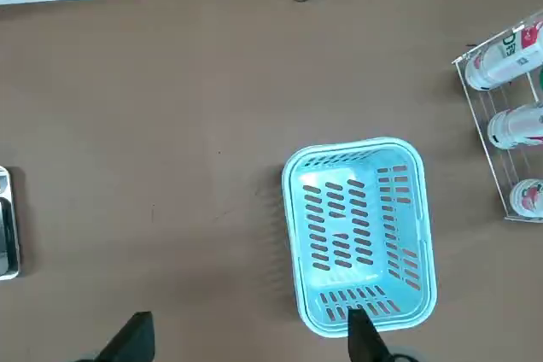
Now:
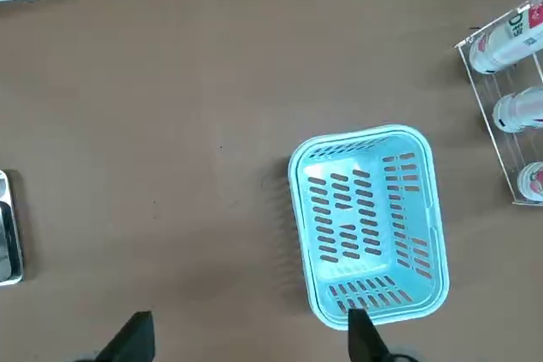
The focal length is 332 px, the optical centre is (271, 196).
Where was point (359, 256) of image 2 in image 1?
[350, 265]
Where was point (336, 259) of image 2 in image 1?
[328, 268]
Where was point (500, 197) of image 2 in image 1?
[493, 212]
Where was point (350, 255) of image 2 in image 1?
[342, 264]
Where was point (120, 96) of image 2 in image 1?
[123, 100]
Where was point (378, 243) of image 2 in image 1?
[370, 253]
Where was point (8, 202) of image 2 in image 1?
[9, 198]
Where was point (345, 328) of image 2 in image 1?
[332, 336]
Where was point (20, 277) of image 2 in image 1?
[16, 273]
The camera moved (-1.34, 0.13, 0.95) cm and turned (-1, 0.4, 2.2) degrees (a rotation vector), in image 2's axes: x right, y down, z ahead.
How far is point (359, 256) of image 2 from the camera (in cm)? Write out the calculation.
In image 1: (350, 265)
Lens distortion: small
With the camera's turn undone = (350, 265) rotated by (1, -0.4, -2.2) degrees = (350, 256)
Disparity in x = 350 - 359 = -9 px, too small to triangulate
Depth by eye ~ 60.9 cm
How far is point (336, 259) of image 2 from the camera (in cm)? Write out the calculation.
In image 1: (328, 268)
Lens distortion: small
With the camera's turn undone = (328, 268) rotated by (1, -0.4, -2.2) degrees = (328, 260)
Disparity in x = 328 - 336 = -8 px, too small to triangulate
Depth by eye ~ 61.0 cm
